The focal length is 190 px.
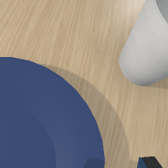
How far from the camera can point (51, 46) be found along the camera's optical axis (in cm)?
22.0

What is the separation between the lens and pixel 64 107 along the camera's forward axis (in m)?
0.185

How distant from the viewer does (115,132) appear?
202 millimetres

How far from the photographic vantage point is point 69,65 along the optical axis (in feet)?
0.710

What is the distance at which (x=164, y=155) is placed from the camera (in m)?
0.204

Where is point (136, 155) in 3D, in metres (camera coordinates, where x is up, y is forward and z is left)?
(-0.079, 0.198, -0.061)

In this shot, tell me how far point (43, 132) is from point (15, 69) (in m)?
0.072

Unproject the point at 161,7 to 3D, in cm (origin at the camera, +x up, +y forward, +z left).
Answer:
(8.1, 17.4, -8.0)

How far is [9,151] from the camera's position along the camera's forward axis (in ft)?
0.562

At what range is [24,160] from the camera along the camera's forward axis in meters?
0.171

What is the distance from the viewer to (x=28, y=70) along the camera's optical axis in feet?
0.614

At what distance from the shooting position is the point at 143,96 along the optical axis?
22.2 centimetres

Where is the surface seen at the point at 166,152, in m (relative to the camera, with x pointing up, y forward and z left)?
(-0.081, 0.205, -0.103)
